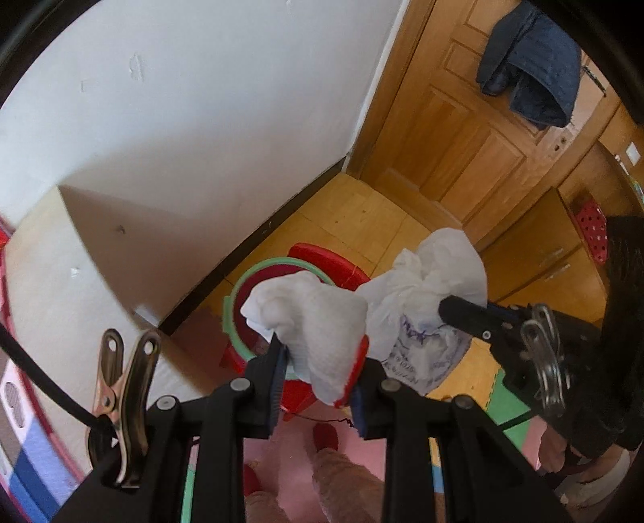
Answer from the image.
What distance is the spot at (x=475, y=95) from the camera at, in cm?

66.3 cm

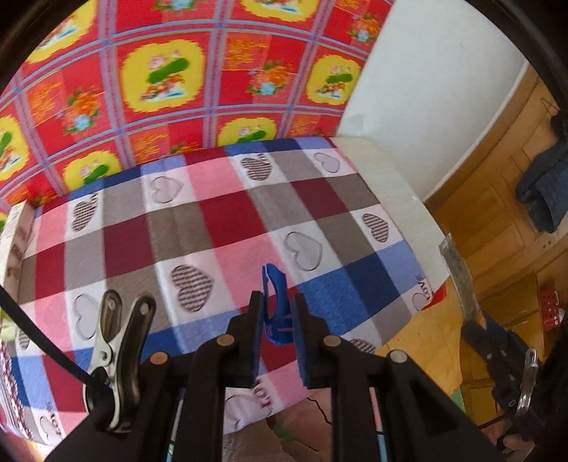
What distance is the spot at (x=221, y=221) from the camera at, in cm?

27.6 cm

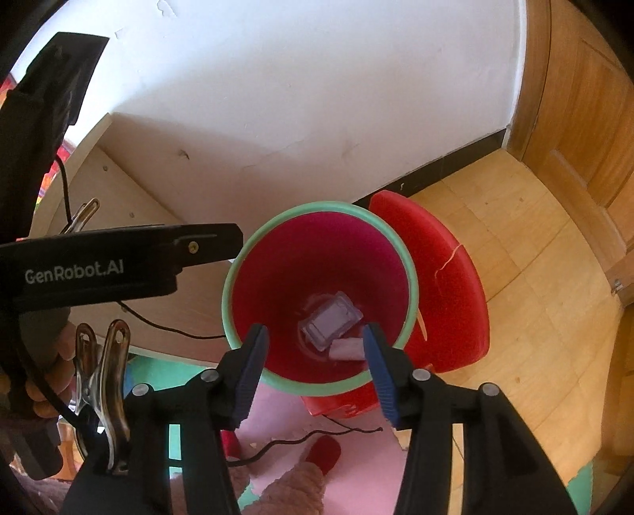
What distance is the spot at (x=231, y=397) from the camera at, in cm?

7.1 cm

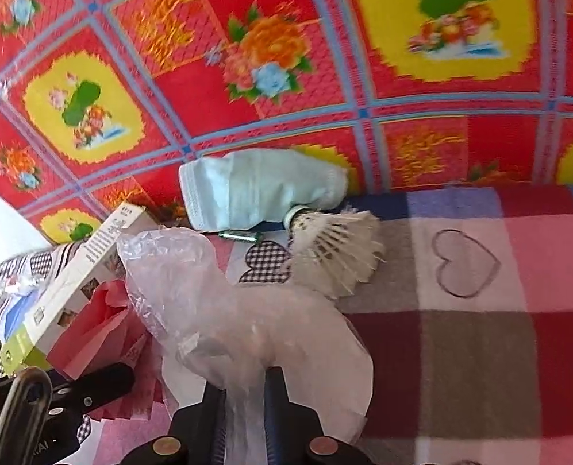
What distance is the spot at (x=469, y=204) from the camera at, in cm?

24.6 cm

